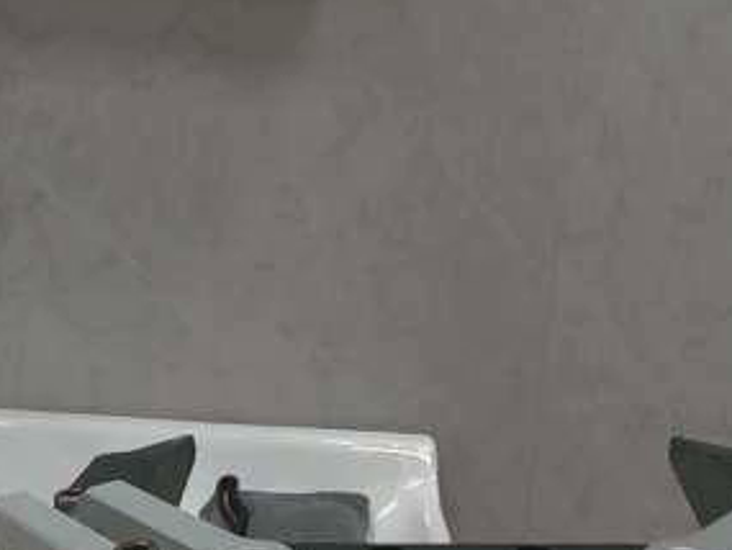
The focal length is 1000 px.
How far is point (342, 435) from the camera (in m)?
0.69
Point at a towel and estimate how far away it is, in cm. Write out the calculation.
Pixel: (299, 515)
Edges: (207, 504), (370, 525)
Apparent size = sqrt((370 - 207)**2 + (525 - 504)**2) = 164 px
True size ~ 10.2 cm
Depth = focal length * true size / apparent size = 1000 * 10.2 / 164 = 62.2 cm
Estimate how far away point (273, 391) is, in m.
0.69
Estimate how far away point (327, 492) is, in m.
0.66
